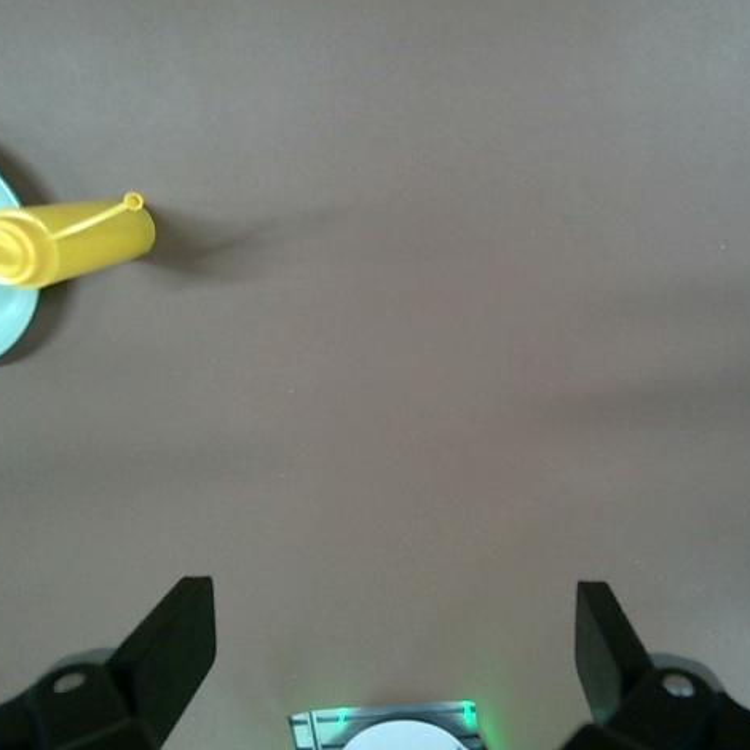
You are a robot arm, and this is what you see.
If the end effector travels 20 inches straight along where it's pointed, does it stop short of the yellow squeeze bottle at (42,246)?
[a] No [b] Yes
[a] No
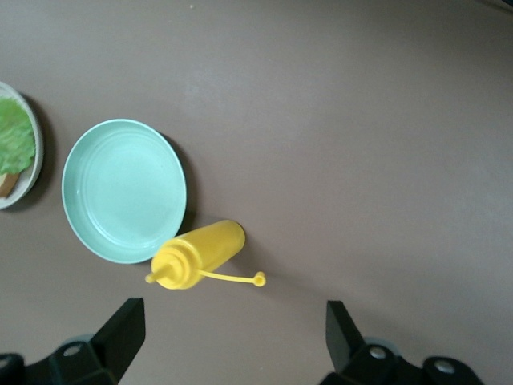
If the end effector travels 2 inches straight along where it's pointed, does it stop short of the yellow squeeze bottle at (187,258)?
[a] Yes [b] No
[a] Yes
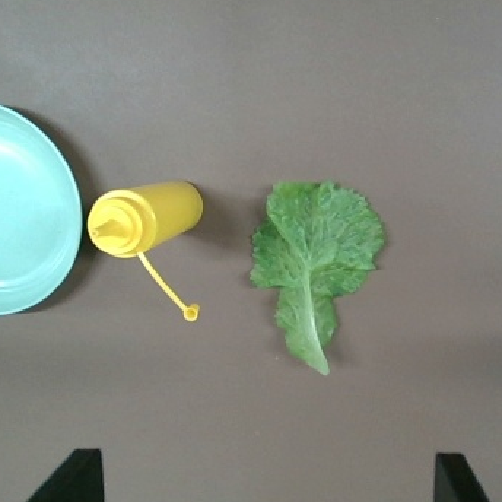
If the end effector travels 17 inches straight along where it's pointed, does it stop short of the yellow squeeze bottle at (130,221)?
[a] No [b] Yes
[a] No
